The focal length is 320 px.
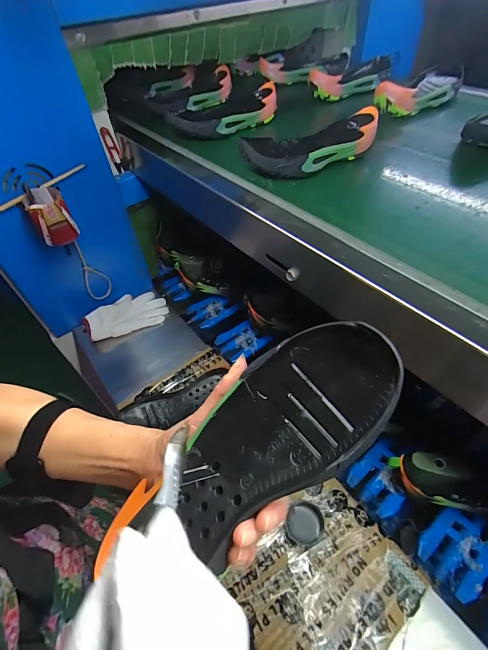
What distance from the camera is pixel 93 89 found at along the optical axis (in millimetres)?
605

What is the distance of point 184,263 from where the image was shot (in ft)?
2.802

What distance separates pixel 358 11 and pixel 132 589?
48.23 inches

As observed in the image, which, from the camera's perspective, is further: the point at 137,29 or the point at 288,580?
the point at 137,29

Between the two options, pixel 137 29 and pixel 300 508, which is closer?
pixel 300 508

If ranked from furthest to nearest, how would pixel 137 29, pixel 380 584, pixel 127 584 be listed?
1. pixel 137 29
2. pixel 380 584
3. pixel 127 584

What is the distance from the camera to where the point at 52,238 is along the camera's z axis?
614 millimetres

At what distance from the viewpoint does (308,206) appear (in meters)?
0.445

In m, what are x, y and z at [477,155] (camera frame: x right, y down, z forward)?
(0.368, -0.268, 0.512)

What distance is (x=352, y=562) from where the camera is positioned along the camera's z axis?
1.595 ft

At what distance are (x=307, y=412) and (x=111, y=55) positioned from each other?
28.62 inches

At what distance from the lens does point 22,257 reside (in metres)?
0.698

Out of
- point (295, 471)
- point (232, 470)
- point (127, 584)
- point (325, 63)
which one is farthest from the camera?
point (325, 63)

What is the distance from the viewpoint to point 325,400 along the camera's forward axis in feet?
0.730

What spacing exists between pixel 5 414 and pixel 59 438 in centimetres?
5.5

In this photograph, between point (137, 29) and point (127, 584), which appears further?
point (137, 29)

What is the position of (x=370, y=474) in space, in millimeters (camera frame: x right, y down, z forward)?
(234, 278, 602)

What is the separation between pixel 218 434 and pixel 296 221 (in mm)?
287

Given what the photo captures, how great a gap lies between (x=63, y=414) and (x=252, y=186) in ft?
1.256

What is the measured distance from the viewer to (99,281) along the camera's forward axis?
2.601 ft

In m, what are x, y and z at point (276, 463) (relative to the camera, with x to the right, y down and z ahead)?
(0.023, 0.096, 0.224)

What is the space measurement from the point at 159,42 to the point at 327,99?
0.365 m

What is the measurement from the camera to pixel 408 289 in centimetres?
32.1
